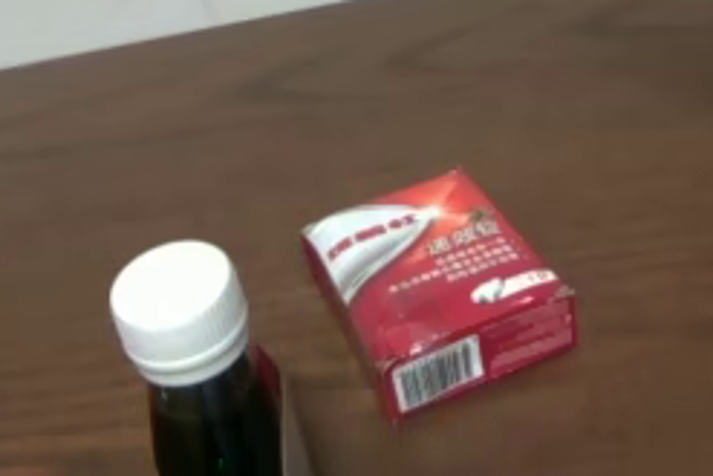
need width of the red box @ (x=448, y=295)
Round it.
About 7 centimetres

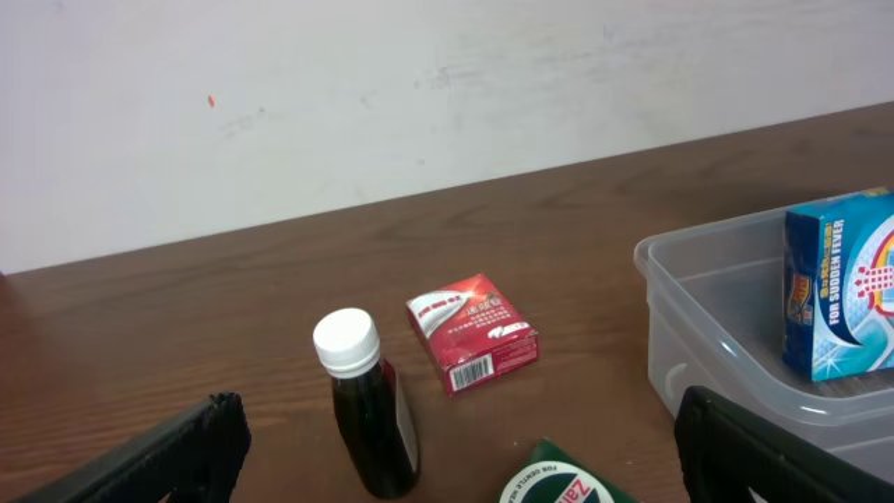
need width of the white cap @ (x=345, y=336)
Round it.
About 3 centimetres

